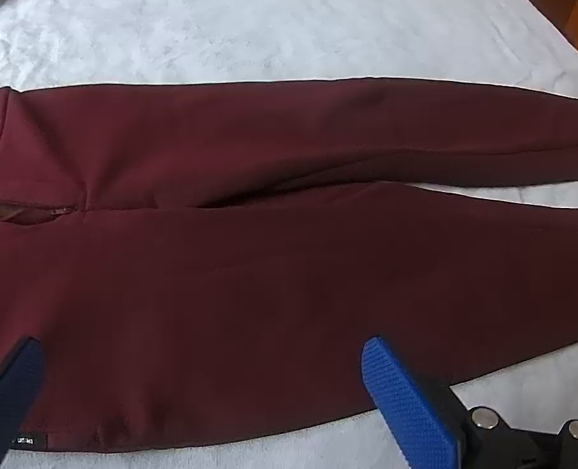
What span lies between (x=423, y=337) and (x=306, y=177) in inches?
6.96

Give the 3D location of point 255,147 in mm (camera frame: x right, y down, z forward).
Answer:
(-31, -84, 375)

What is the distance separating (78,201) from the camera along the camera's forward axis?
327mm

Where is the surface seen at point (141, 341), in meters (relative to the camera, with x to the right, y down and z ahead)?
(-0.110, 0.083, 0.279)

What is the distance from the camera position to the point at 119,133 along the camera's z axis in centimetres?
37.1

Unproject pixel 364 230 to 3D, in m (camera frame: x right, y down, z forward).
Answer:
(0.068, -0.003, 0.348)

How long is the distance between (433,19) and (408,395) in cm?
65.4

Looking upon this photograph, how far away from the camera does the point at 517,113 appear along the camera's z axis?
456 mm

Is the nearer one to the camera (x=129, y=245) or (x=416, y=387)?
(x=416, y=387)

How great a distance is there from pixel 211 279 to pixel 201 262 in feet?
0.057

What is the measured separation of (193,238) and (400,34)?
0.443 metres

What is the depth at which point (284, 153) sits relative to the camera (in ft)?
1.214

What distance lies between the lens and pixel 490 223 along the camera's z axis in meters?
0.369

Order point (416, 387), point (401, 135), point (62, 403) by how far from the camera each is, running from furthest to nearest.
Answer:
point (401, 135)
point (62, 403)
point (416, 387)

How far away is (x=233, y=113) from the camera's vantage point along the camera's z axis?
40.0cm

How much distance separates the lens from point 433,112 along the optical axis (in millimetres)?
428

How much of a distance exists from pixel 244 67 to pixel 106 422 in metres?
0.409

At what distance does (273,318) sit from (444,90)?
1.178 ft

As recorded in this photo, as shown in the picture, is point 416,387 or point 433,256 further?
point 433,256

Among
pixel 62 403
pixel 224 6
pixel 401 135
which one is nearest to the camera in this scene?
pixel 62 403

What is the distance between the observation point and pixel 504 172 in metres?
0.405

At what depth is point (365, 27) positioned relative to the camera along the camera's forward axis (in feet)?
1.711

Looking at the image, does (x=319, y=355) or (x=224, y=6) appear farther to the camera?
(x=224, y=6)
